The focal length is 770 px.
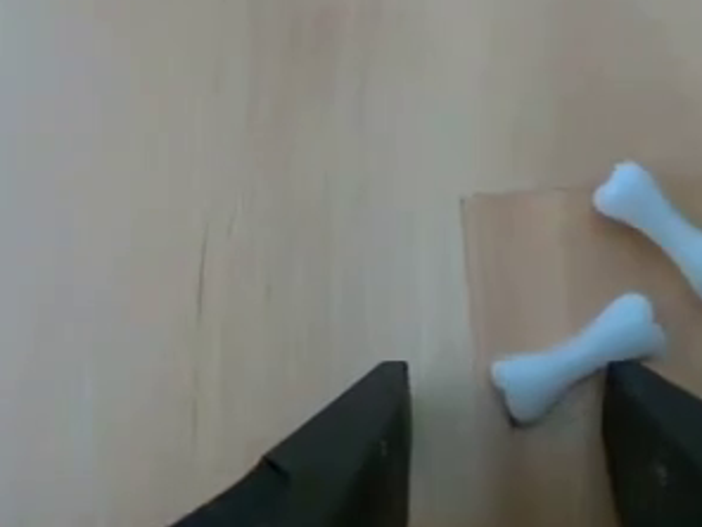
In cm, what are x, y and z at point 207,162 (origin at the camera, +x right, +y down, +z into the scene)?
(-2.3, -1.7, 12.9)

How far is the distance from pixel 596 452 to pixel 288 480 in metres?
0.052

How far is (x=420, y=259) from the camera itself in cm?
11.8

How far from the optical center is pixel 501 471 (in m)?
0.106

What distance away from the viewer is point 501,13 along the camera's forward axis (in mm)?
129

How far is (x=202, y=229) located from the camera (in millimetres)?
126

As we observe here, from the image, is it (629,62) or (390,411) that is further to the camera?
(629,62)

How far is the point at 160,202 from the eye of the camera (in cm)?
12.8

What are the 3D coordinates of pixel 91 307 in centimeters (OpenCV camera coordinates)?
(-4.0, 0.7, 12.5)

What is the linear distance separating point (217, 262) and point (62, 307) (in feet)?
0.082

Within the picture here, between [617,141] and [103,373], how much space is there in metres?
0.087

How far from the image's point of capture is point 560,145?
11.9 cm

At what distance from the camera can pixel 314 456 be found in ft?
0.250

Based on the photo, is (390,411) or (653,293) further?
(653,293)

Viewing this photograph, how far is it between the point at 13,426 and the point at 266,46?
0.072 metres

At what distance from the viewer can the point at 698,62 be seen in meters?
0.120

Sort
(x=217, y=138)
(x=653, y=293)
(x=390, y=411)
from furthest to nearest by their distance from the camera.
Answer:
1. (x=217, y=138)
2. (x=653, y=293)
3. (x=390, y=411)
